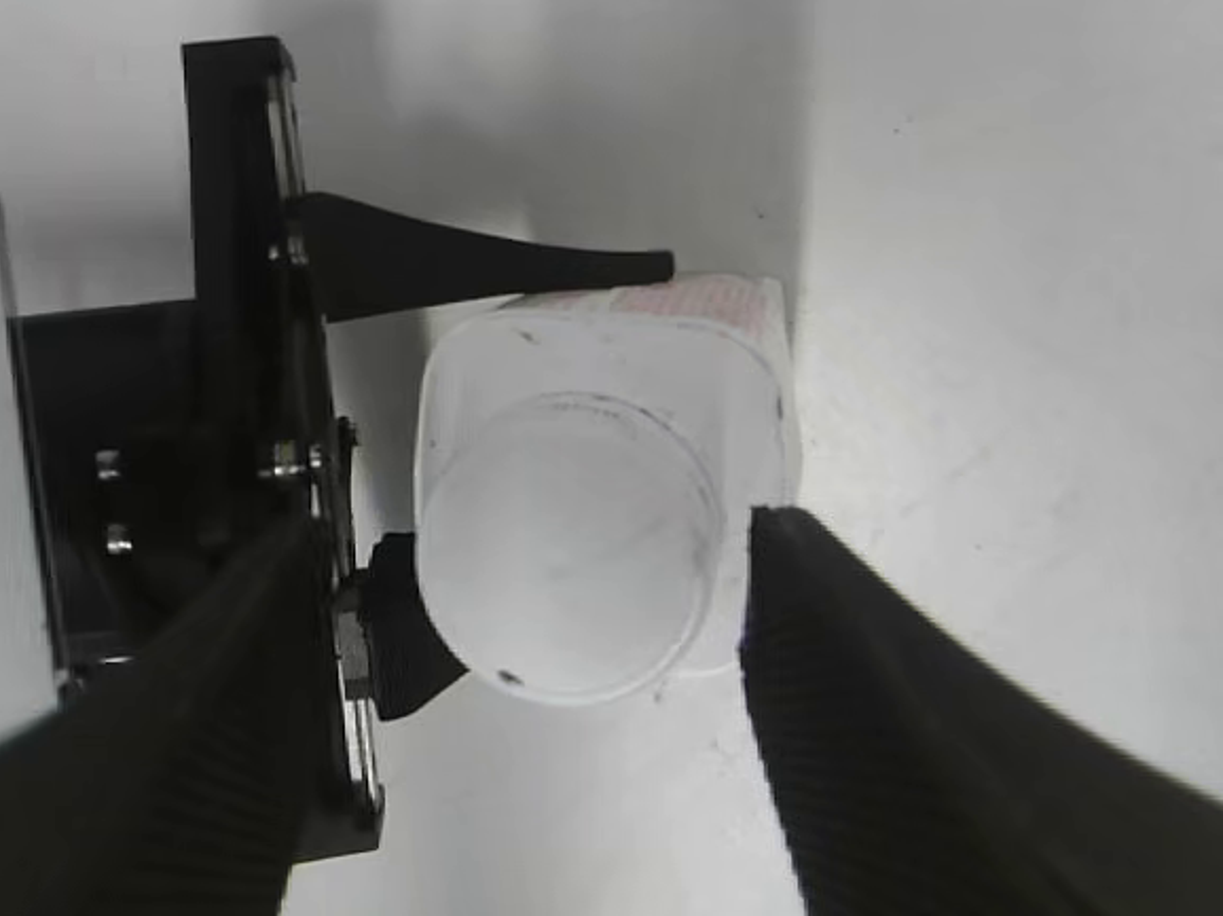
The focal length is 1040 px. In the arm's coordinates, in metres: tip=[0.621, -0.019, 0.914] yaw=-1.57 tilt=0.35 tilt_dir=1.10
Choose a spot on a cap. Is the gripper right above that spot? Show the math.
Cap: pixel (572, 546)
Going straight down, the gripper lands at: (545, 579)
Gap right in the picture ≈ 0.003 m
Gap up in the picture ≈ 0.004 m
Picture right, in the arm's axes = (cos(yaw), sin(yaw)) = (cos(-1.57), sin(-1.57)) = (0.001, -1.000)
Picture up, in the arm's axes = (-sin(yaw), cos(yaw)) = (1.000, 0.001)
Move = gap right · picture right + gap up · picture up = 0.003 · (0.001, -1.000) + 0.004 · (1.000, 0.001) = (0.004, -0.003) m
New position = tip + move = (0.621, -0.019) + (0.004, -0.003) = (0.625, -0.022) m
Distance to move = √(0.004² + (-0.003)²) = 0.005 m
Lined up (within 0.02 m)? 0.005 < 0.02, so yes
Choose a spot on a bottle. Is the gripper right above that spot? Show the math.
Bottle: pixel (599, 388)
Going straight down, the gripper lands at: (545, 579)
Gap right in the picture ≈ 0.001 m
Gap up in the picture ≈ 0.018 m
Picture right, in the arm's axes = (cos(yaw), sin(yaw)) = (cos(-1.57), sin(-1.57)) = (0.001, -1.000)
Picture up, in the arm's axes = (-sin(yaw), cos(yaw)) = (1.000, 0.001)
Move = gap right · picture right + gap up · picture up = 0.001 · (0.001, -1.000) + 0.018 · (1.000, 0.001) = (0.018, -0.001) m
New position = tip + move = (0.621, -0.019) + (0.018, -0.001) = (0.639, -0.020) m
Distance to move = √(0.018² + (-0.001)²) = 0.018 m
Lined up (within 0.02 m)? 0.018 < 0.02, so yes
